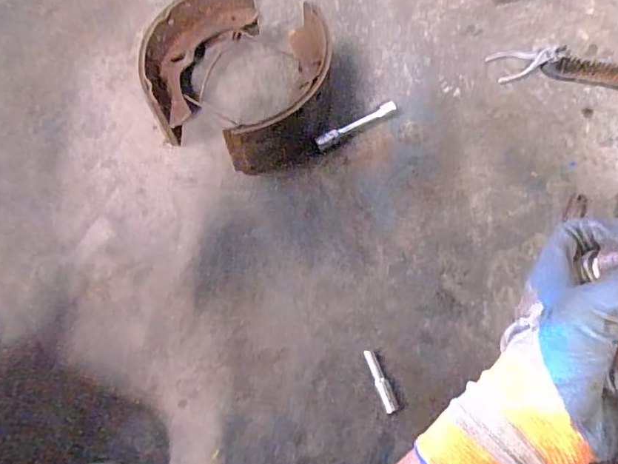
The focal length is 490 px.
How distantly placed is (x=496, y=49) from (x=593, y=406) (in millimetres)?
759

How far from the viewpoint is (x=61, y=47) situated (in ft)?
2.837

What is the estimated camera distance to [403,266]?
0.709m

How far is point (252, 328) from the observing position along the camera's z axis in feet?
2.268

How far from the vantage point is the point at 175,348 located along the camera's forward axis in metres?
0.687

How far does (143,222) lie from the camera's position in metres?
0.743

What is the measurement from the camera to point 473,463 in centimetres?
24.2

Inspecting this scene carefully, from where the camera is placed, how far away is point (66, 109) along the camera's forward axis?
2.703ft

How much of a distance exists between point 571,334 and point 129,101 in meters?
0.776

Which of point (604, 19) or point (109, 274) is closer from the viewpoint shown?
point (109, 274)

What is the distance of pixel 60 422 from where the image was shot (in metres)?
0.657

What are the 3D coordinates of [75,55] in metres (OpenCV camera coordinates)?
(-0.411, -0.313, 0.855)

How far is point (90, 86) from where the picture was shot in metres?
0.833

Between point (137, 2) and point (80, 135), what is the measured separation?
29.8 cm

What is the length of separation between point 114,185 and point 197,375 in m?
0.316

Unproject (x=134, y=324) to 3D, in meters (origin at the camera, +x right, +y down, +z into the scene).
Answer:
(-0.240, 0.125, 0.701)

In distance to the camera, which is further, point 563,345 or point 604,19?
point 604,19

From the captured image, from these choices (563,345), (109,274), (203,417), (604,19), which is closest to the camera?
(563,345)

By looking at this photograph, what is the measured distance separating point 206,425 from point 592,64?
82.6cm

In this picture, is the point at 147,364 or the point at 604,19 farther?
the point at 604,19

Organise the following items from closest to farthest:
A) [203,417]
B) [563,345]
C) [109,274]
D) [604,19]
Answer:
1. [563,345]
2. [203,417]
3. [109,274]
4. [604,19]

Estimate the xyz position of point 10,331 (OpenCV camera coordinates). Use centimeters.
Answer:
(-40.3, 13.2, 69.6)

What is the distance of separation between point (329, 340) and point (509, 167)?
1.281 feet
